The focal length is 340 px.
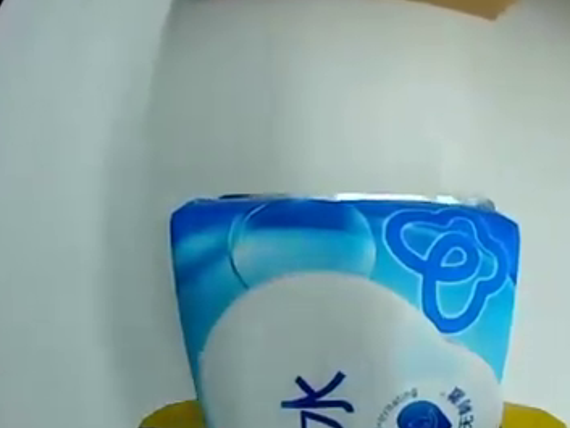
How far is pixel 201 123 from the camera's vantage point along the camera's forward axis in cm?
14.8

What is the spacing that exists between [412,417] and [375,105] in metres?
0.122

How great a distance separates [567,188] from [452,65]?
0.084m

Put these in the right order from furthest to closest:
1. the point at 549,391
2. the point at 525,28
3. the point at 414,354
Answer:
the point at 525,28 > the point at 549,391 > the point at 414,354

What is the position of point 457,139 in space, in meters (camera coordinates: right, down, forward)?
(0.075, -0.035, 0.134)

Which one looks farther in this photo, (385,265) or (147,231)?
(147,231)

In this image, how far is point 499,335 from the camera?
0.234 feet

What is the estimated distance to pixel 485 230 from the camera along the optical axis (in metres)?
0.078

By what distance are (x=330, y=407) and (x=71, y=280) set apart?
0.147 meters

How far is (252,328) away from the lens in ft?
0.225

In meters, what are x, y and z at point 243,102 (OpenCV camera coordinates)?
(-0.020, -0.050, 0.147)

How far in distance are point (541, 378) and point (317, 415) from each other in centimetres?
13.5

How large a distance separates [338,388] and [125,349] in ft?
0.397

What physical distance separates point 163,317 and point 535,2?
0.272 m

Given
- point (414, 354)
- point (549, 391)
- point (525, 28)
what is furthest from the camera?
point (525, 28)

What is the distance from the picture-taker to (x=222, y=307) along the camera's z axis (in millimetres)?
78

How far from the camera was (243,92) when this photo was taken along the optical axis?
0.483 feet

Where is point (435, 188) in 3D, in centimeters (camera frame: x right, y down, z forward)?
(6.3, -1.2, 13.3)

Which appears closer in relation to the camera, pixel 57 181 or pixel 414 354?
pixel 414 354

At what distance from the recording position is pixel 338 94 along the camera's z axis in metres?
0.142

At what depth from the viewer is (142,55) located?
15.7cm

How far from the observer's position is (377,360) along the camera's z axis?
0.065 metres

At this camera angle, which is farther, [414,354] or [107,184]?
[107,184]
